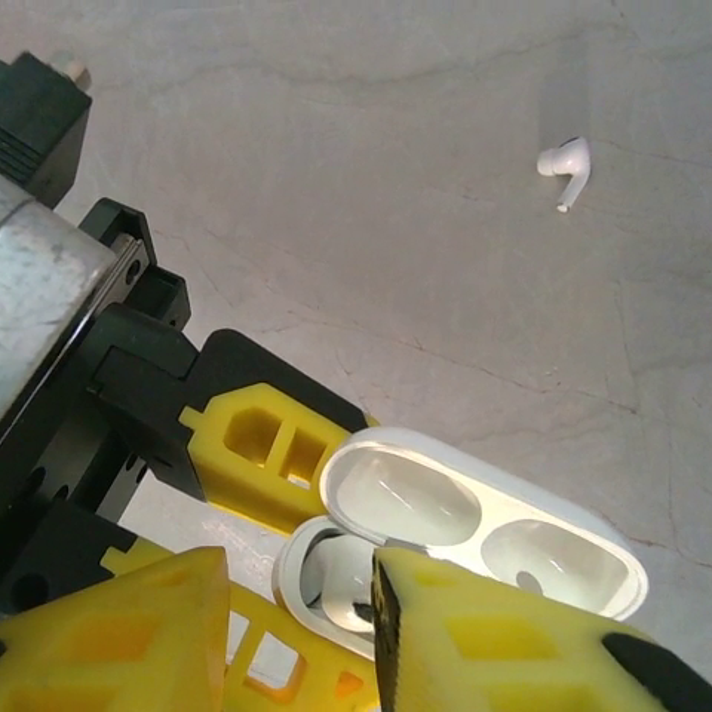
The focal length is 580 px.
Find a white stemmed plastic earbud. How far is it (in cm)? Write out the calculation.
Location: (568, 159)
Opposite edges: (557, 147), (581, 192)
Size in the image = √((581 - 557)² + (192 - 147)²) = 51 px
Actual size ≈ 2.3 cm
Distance from the camera = focal length · actual size / size in the image = 580 · 2.3 / 51 = 26.2 cm
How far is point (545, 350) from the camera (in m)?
0.27
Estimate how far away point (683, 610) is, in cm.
22.8
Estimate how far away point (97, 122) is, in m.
0.42
